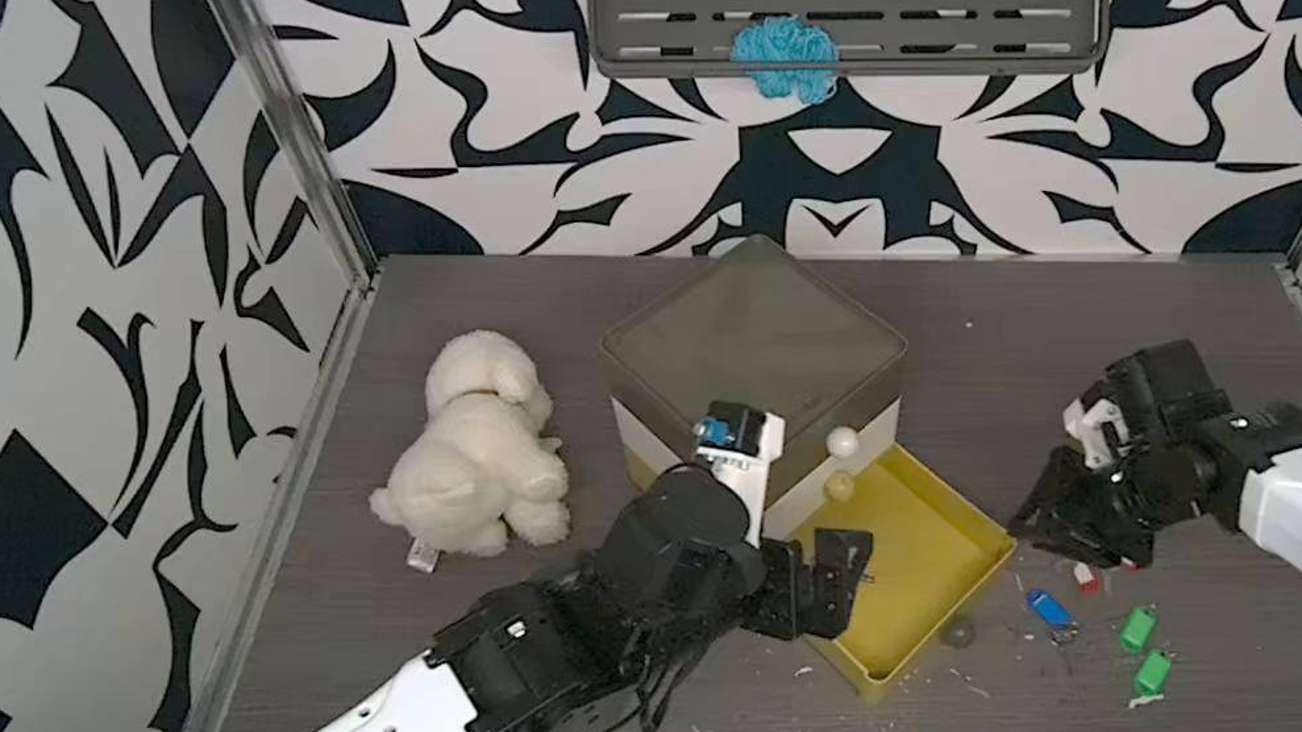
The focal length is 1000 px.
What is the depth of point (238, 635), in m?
0.970
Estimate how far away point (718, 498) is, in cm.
54.9
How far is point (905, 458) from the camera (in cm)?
97.5
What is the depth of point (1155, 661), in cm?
91.1
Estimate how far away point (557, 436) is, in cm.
105.9
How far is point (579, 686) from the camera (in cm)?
49.9
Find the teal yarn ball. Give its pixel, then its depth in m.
(778, 37), 0.927 m
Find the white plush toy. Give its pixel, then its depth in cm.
(487, 456), 92.4 cm
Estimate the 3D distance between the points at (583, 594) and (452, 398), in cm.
50.2
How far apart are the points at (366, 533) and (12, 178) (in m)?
0.403
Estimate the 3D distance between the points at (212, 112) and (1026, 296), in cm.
92.1
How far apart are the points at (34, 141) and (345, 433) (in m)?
0.420
